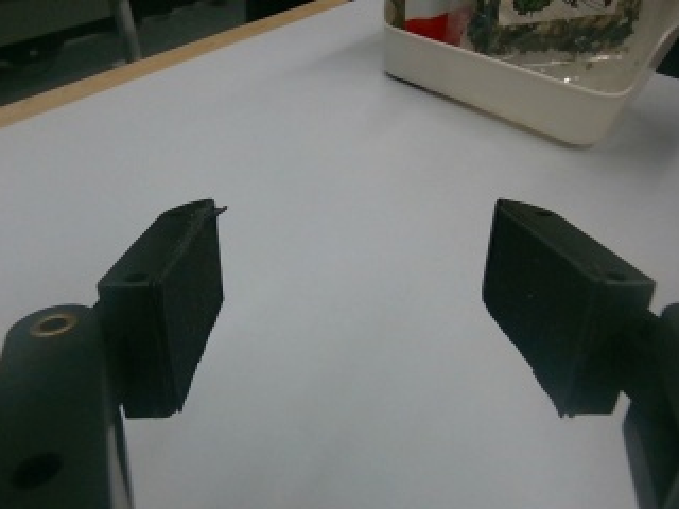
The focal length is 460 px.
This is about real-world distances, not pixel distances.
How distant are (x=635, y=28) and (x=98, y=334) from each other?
496 mm

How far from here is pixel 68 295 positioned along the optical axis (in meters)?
0.242

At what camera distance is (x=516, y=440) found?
0.207 m

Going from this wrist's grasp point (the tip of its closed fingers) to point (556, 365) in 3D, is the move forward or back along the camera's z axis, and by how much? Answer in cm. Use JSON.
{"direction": "back", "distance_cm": 2.5}

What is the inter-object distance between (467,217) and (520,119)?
13.9cm

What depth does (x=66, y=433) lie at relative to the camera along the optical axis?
53 mm

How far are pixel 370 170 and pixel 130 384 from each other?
0.286 m

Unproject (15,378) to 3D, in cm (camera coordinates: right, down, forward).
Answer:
(-4.4, 1.7, 6.1)

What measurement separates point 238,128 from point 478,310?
0.785 ft

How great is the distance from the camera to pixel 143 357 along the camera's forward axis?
3.00 inches

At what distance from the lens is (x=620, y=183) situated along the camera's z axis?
0.355 metres

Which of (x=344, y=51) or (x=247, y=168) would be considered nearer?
(x=247, y=168)

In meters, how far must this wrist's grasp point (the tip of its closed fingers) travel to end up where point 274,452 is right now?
0.128

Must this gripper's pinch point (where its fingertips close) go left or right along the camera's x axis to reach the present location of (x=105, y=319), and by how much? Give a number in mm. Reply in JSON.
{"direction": "left", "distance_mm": 40}

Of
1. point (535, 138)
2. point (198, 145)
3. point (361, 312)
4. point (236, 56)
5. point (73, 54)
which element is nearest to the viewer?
point (361, 312)

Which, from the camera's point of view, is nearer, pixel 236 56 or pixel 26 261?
pixel 26 261

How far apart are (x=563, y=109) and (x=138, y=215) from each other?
328 millimetres

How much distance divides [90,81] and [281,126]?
219 millimetres

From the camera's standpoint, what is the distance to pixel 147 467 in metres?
0.185

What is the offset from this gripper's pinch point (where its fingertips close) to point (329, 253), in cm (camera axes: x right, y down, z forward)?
(-0.8, 0.4, 17.3)

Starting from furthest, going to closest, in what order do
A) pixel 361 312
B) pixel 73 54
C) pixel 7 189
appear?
1. pixel 73 54
2. pixel 7 189
3. pixel 361 312

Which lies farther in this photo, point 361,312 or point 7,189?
point 7,189

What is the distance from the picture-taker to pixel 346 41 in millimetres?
525

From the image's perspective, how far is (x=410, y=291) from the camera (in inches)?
10.38

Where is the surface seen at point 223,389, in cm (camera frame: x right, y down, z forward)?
(-5.4, 6.3, 21.2)

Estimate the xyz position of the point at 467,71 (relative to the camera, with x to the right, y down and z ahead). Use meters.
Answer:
(0.110, -0.158, 0.398)

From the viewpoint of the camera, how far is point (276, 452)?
0.638 ft
